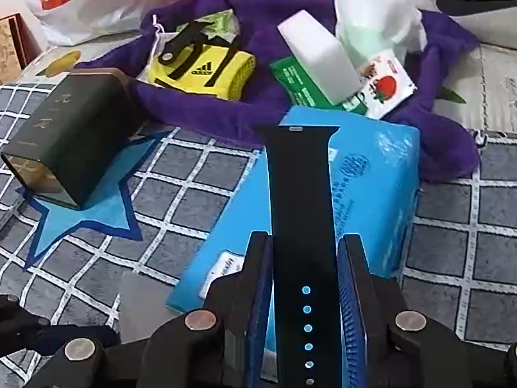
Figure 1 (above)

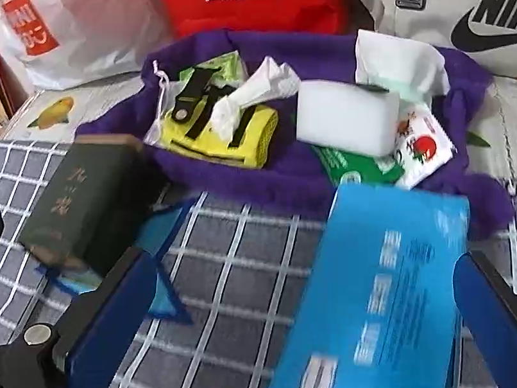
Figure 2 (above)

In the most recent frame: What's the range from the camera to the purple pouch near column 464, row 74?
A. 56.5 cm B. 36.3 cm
B
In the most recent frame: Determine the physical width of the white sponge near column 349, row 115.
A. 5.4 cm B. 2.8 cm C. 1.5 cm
A
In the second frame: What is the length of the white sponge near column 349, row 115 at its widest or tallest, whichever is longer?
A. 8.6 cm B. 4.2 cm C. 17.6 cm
A
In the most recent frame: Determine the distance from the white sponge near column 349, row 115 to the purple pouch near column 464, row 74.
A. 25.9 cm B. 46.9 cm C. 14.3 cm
C
